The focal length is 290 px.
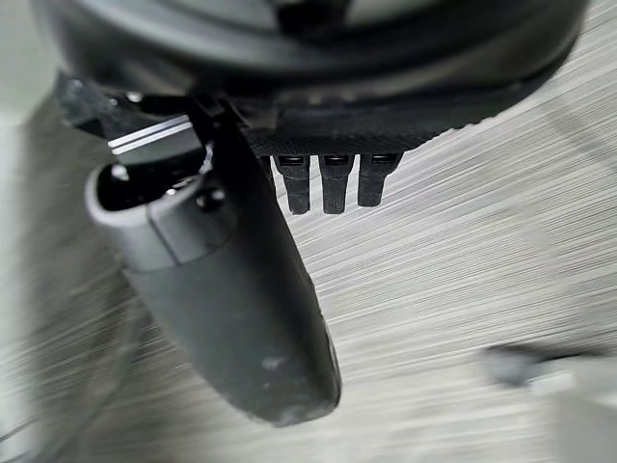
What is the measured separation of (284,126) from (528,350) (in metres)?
0.60

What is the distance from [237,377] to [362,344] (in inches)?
23.55

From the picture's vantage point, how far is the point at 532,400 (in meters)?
0.47

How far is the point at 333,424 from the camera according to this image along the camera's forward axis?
0.63 meters

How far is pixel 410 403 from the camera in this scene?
22.13 inches

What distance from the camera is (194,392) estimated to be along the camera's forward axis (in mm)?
821

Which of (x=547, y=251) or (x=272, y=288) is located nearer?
(x=272, y=288)

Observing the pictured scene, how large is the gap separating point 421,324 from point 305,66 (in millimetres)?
603

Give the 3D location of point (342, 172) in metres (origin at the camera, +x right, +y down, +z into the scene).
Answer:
(0.014, -0.029, 0.135)

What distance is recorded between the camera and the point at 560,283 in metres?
0.48

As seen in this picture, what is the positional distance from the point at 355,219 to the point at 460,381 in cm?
37.4

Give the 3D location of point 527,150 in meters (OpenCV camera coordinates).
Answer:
(0.385, -0.149, 0.515)

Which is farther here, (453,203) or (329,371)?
(453,203)

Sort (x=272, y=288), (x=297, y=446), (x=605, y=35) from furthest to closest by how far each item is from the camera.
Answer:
(x=297, y=446), (x=605, y=35), (x=272, y=288)

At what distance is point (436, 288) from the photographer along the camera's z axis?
1.858 feet

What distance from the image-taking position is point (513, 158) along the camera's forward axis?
0.53m

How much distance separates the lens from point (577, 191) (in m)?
0.48

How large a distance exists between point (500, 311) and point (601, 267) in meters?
0.16

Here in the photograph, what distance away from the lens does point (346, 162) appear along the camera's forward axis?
0.407 ft

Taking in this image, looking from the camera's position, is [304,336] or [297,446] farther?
[297,446]

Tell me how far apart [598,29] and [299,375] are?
0.75 metres

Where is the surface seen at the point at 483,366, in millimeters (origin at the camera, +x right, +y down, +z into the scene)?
(305, 234, 514)

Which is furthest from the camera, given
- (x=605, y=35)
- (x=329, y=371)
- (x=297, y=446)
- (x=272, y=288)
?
(x=297, y=446)
